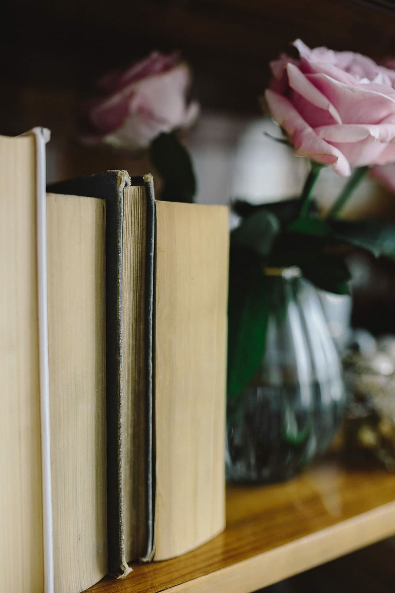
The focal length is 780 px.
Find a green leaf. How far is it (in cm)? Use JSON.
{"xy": [245, 324], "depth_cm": 48.9}
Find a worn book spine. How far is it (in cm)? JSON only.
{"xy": [113, 357], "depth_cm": 39.5}
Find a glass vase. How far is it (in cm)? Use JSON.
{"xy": [287, 388], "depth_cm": 52.4}
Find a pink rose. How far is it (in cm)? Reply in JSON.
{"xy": [141, 102], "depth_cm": 52.5}
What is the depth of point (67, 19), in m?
0.529
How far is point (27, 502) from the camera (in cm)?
37.2
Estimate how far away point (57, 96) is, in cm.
59.5
